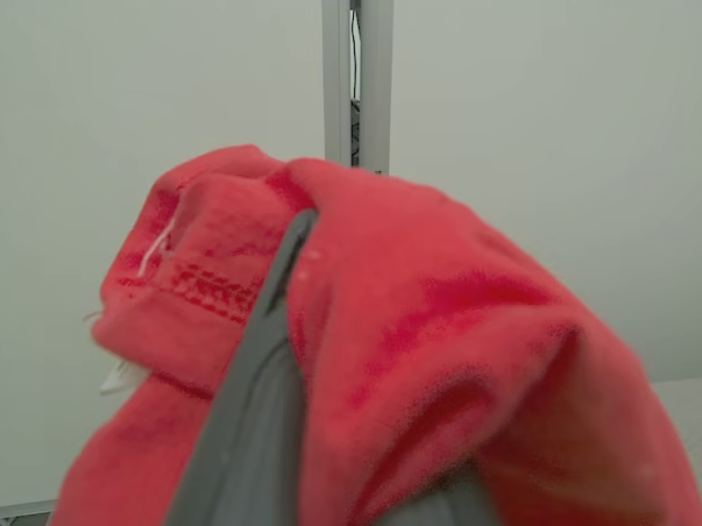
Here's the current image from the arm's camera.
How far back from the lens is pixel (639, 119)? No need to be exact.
70cm
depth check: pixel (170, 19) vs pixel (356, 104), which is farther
pixel (356, 104)
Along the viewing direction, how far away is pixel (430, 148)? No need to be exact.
67cm
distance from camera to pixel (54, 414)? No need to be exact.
72cm
